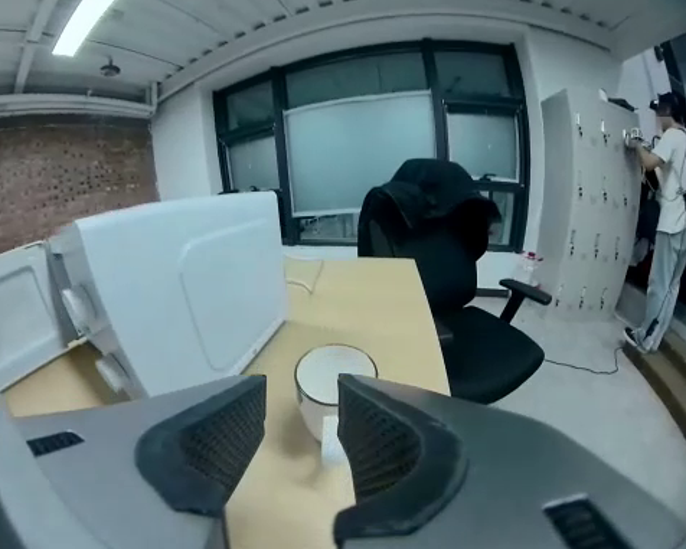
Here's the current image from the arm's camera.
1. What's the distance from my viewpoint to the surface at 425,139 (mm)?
2103
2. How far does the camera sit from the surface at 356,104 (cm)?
209.0
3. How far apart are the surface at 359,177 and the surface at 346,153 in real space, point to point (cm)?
31.6
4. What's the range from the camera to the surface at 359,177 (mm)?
2395
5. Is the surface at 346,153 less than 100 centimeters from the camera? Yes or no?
no
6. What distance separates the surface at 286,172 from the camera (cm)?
245.0
